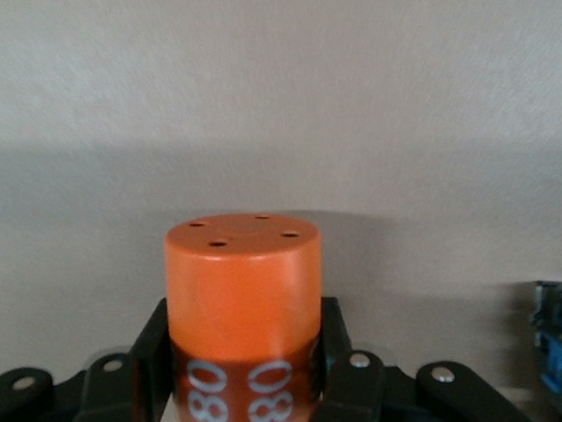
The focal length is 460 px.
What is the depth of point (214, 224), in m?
0.15
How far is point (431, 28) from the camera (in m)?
0.17
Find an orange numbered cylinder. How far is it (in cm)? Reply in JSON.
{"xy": [242, 271], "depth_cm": 11.4}
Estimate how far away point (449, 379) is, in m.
0.10
